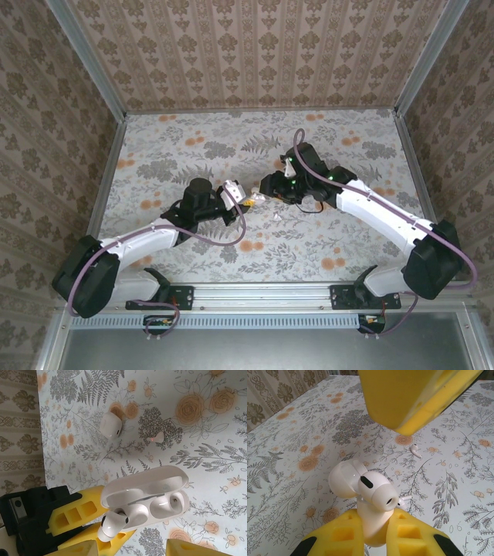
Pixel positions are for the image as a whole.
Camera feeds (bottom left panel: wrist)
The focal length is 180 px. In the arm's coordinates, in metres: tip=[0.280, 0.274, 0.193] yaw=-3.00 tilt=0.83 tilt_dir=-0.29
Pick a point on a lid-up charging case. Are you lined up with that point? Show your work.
Lid-up charging case: pixel (146, 490)
Spot straight below the gripper: (232, 493)
Error right in the image ≈ -0.013 m
Error up in the image ≈ 0.025 m
Image right, in the arm's axes = (cos(yaw), sin(yaw)) = (cos(-3.00), sin(-3.00)) = (-0.990, -0.141)
Image up, in the arm's axes = (-sin(yaw), cos(yaw)) = (0.141, -0.990)
Move = error right × image right + error up × image up = -0.013 × (-0.990, -0.141) + 0.025 × (0.141, -0.990) = (0.016, -0.023) m
Target = tip + move = (0.280, 0.274) + (0.016, -0.023) = (0.296, 0.251) m
Length of the move = √(0.016² + (-0.023)²) = 0.028 m
Lined up (within 0.02 m)? 0.028 ≥ 0.02, so no
